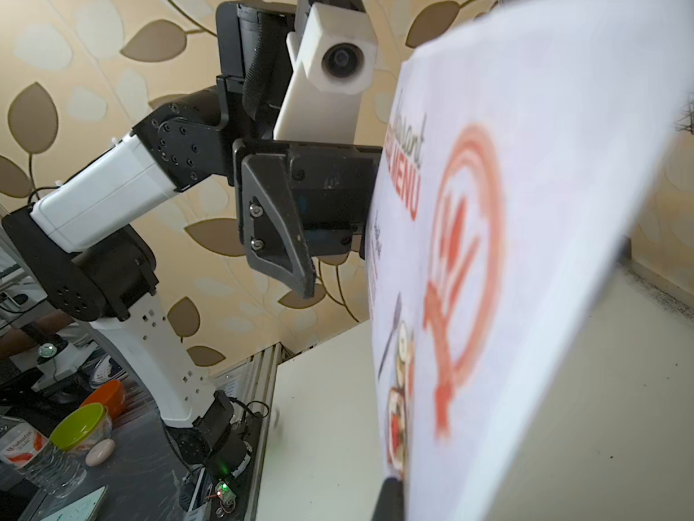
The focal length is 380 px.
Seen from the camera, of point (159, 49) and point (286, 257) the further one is point (159, 49).
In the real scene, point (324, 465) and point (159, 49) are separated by 73.4 cm, point to point.
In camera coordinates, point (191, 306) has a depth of 93.5 cm.
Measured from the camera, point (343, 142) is 25.8 cm away.
